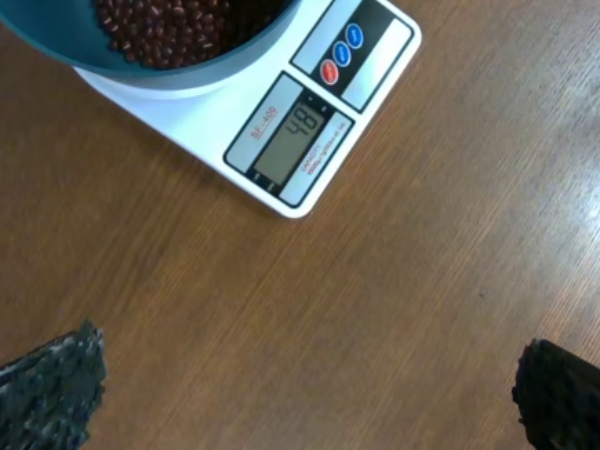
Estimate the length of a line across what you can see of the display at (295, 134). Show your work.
Real size ≈ 5.1 cm
Edge pixels: (266, 177), (312, 110)
Size in the image = √((312 - 266)² + (177 - 110)²) = 81 px
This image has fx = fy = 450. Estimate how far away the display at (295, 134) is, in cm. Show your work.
Depth = focal length · real size / size in the image = 450 · 5.1 / 81 = 28.3 cm
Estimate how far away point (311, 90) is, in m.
0.281
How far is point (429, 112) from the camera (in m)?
0.304
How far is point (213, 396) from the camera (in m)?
0.277
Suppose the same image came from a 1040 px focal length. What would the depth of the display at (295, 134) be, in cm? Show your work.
Depth = focal length · real size / size in the image = 1040 · 5.1 / 81 = 65.5 cm
